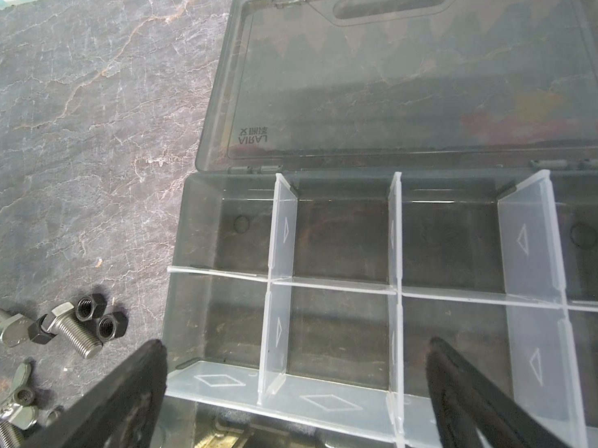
Gripper vs the lid located at (439, 75) in the camera picture: move up or move down to point straight at it? Answer in a sentence. -> Camera frame says up.
Gripper needs to go left or right to reach the lid located at (439, 75)? Tell me briefly. -> right
How far away along the pointing direction is the containers located at (338, 240) from the gripper fingertips? Tell me briefly. -> 11.6 cm ahead.
how far left-right is the containers located at (338, 240) relative to the hand
Tell me briefly. -> Should be 3.5 cm to the right.
